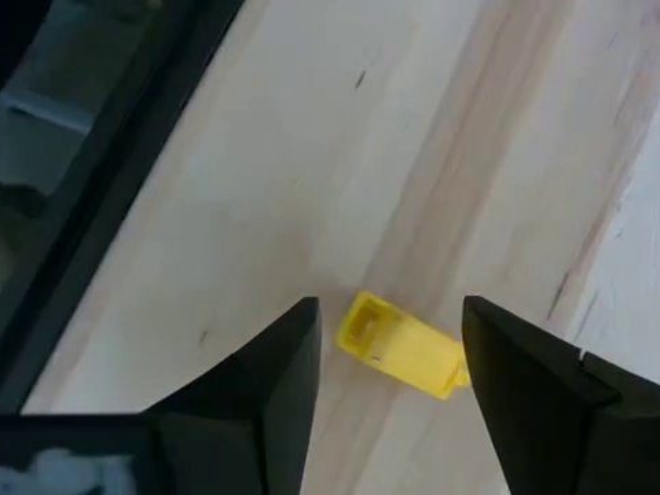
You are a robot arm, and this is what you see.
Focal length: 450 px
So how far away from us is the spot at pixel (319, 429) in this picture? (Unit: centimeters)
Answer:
The spot at pixel (319, 429) is at a depth of 13.9 cm.
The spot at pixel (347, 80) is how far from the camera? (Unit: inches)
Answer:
From where the picture was taken, the spot at pixel (347, 80) is about 5.6 in away.
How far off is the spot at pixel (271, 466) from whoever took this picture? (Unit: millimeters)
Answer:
The camera sees the spot at pixel (271, 466) at a depth of 65 mm.
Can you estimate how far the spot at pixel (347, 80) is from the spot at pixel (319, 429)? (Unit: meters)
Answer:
Measured in 3D, the distance from the spot at pixel (319, 429) to the spot at pixel (347, 80) is 0.110 m.
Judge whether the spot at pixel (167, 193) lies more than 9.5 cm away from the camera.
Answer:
yes
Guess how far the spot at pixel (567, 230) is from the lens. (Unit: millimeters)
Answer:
The depth of the spot at pixel (567, 230) is 147 mm.
